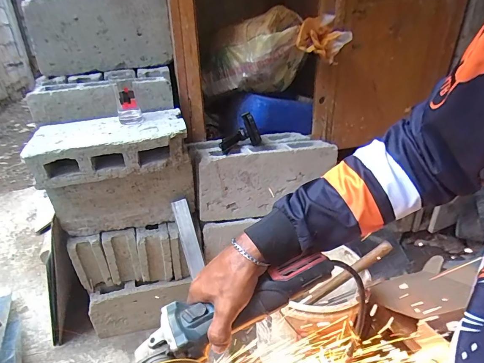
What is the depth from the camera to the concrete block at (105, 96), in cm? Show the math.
Opposite edges: (26, 104), (171, 86)
Actual span across the view ~ 43.7 cm
Span in the image = sqrt((171 - 26)**2 + (104 - 86)**2) = 146 px
Focal length ~ 320 px
Depth = focal length * actual span / span in the image = 320 * 43.7 / 146 = 95.8 cm
